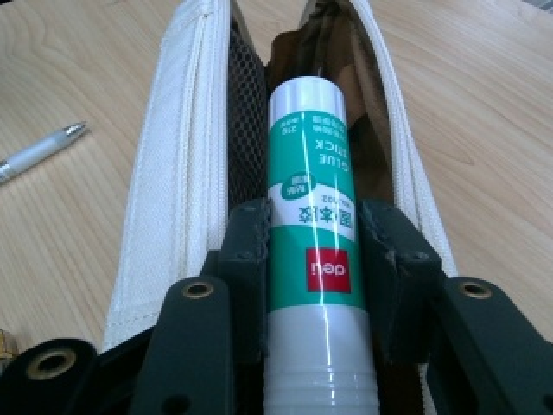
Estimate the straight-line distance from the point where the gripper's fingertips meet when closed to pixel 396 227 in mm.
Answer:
32

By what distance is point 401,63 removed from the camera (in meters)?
0.28

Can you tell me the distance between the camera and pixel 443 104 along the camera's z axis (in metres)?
0.26

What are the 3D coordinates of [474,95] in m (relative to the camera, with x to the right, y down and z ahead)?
(0.139, -0.078, 0.261)

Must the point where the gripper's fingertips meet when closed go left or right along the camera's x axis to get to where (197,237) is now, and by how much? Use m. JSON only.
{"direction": "left", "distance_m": 0.031}

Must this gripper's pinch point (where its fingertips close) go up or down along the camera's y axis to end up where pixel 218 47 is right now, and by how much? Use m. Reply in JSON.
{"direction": "up", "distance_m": 0.075}

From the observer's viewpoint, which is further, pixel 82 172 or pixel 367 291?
pixel 82 172

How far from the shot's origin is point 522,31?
29.7cm

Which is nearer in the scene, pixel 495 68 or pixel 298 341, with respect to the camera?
pixel 298 341

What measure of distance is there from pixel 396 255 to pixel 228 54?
0.12m

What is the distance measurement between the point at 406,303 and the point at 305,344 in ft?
0.08

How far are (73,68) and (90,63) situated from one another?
0.01m

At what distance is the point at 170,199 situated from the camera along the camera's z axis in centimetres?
12.7

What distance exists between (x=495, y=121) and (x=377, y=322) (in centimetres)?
22.1

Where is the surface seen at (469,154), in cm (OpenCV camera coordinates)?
(12.1, -3.3, 23.3)

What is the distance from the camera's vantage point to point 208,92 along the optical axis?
0.14 meters

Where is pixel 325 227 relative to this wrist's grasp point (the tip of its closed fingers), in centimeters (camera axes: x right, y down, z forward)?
(0.2, -0.4, -1.9)

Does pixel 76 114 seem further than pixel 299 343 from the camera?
Yes

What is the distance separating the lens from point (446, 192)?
21.9cm

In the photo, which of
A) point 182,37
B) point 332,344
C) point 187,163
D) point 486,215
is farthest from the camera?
point 486,215

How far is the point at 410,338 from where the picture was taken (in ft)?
0.25

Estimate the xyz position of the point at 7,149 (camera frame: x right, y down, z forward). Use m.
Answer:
(-0.185, -0.040, 0.260)

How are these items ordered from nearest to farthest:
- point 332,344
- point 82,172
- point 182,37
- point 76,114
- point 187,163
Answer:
point 332,344 < point 187,163 < point 182,37 < point 82,172 < point 76,114

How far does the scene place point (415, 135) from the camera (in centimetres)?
24.4

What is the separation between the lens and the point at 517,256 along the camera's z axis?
0.20 meters

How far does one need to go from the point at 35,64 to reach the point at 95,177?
147 millimetres

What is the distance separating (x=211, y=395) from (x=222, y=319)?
0.61 inches
